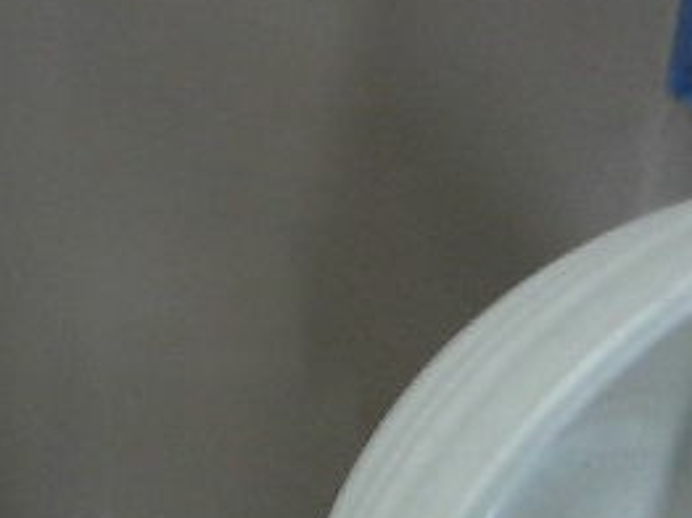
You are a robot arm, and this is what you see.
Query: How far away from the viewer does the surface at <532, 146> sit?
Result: approximately 22.2 cm
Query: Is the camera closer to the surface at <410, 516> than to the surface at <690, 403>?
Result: yes
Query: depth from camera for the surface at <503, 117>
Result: approximately 22.0 cm
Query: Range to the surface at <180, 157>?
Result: approximately 20.4 cm
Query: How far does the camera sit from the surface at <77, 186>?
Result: approximately 20.0 cm
